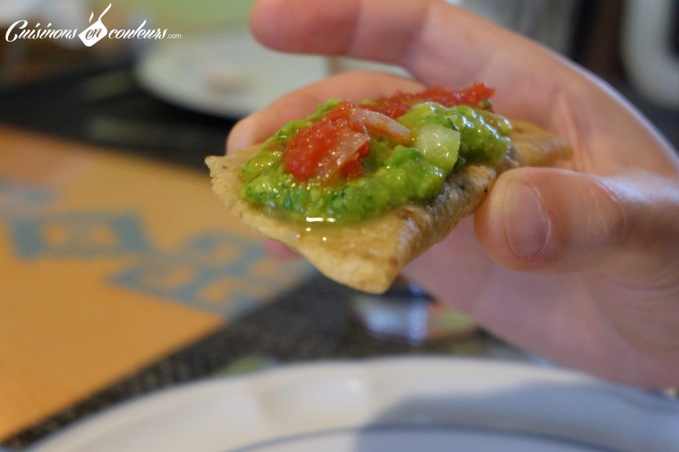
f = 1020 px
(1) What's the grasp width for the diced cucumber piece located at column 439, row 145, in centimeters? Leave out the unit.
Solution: 1.1
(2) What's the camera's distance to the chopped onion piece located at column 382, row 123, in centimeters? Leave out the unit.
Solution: 21.4
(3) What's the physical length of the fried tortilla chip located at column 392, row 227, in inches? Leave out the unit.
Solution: 2.7
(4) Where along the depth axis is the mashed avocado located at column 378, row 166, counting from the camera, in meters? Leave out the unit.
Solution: 0.210
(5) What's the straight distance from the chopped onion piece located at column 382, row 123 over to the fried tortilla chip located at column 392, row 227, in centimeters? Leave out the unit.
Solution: 2.6
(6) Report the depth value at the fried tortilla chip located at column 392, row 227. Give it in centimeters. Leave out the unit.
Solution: 20.1
